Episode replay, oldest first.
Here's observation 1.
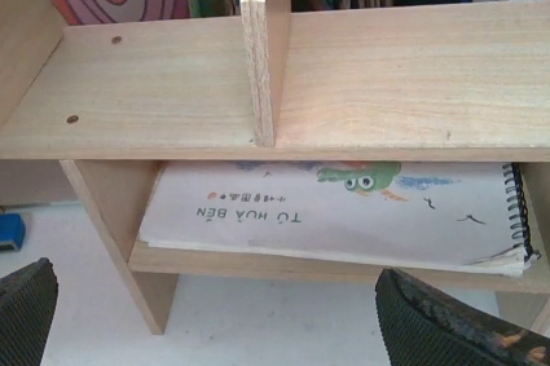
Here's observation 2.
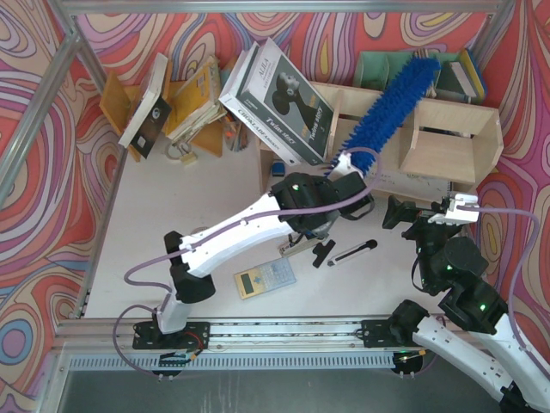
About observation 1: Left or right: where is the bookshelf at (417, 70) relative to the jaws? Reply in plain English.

Right, no doubt.

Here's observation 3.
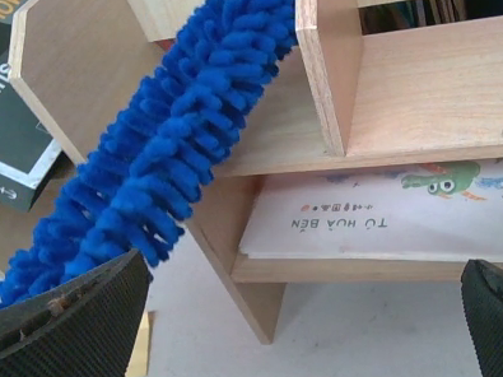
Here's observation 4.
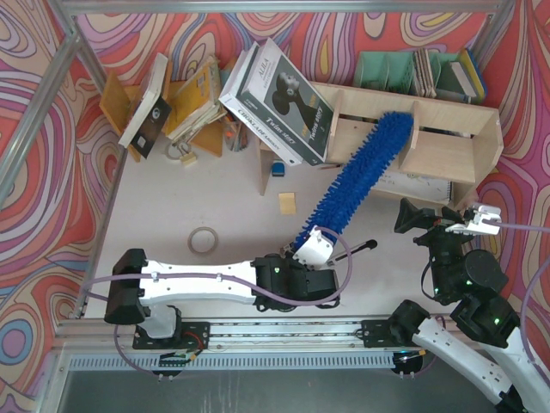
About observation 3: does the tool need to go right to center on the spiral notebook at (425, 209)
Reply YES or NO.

YES.

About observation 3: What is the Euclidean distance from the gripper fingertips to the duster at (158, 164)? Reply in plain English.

Distance is 13.5 cm.

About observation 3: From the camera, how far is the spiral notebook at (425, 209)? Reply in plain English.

41.0 cm from the camera.

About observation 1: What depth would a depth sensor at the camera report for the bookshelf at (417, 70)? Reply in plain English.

The bookshelf at (417, 70) sits about 31.3 cm away.

